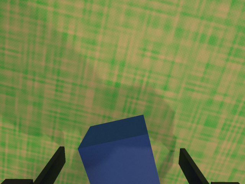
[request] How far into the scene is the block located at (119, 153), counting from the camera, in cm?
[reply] Approximately 9.6 cm.
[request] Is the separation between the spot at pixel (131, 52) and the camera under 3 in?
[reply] nope
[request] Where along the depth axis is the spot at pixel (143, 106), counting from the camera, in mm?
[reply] 121 mm, roughly.
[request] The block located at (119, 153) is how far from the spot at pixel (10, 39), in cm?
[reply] I'd say 11.5 cm.
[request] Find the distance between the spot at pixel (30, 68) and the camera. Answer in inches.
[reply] Approximately 4.6 in.
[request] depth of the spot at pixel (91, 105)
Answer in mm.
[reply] I'd say 123 mm.
